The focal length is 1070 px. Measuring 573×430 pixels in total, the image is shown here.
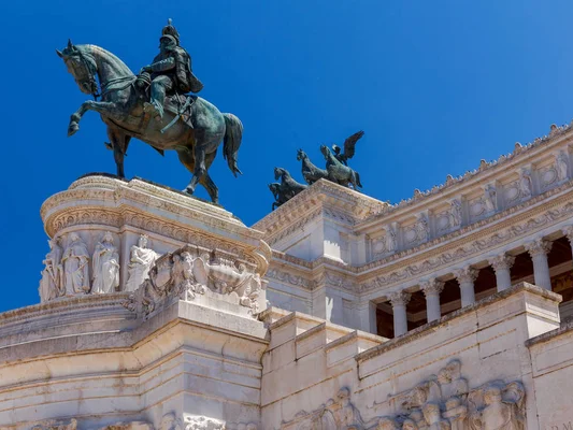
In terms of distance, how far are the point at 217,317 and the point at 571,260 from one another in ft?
104

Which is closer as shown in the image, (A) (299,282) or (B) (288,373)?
(B) (288,373)

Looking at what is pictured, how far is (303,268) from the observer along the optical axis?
170 ft

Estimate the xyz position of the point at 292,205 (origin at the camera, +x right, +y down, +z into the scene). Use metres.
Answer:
(0.33, -0.47, 55.50)

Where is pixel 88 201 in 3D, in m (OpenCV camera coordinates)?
(-4.85, -0.33, 26.31)

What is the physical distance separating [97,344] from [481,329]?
7.47 m

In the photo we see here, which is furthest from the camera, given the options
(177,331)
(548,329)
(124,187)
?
(124,187)

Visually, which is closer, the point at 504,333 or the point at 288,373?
the point at 504,333

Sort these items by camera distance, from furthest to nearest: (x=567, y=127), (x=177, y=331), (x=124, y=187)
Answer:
(x=567, y=127) > (x=124, y=187) > (x=177, y=331)

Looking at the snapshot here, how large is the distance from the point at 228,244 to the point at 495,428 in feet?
38.3

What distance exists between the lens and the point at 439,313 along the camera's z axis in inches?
1915

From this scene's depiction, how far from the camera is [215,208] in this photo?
28.0 m

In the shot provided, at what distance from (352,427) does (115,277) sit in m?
9.28

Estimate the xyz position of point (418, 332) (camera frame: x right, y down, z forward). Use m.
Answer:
(2.20, 1.95, 17.78)

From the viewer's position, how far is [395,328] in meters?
50.3

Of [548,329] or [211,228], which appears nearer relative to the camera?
[548,329]

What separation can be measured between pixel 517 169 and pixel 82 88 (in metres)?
23.9

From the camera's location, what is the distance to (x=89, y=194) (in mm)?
26292

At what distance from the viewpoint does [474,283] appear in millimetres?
50988

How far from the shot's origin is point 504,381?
53.1ft

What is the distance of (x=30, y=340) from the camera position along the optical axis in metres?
20.8

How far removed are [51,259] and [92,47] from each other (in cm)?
773

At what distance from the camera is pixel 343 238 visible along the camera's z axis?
5410cm
